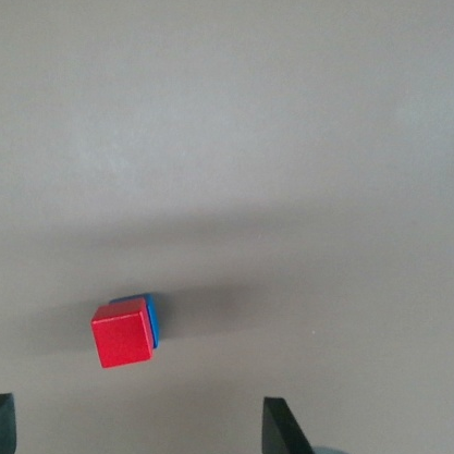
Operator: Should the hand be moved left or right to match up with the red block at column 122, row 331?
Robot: left
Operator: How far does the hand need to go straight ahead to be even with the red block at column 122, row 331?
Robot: 22.7 centimetres
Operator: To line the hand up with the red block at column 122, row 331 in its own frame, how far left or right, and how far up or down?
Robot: 3.2 centimetres to the left; 4.1 centimetres down
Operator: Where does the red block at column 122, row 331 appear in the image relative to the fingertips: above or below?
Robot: above
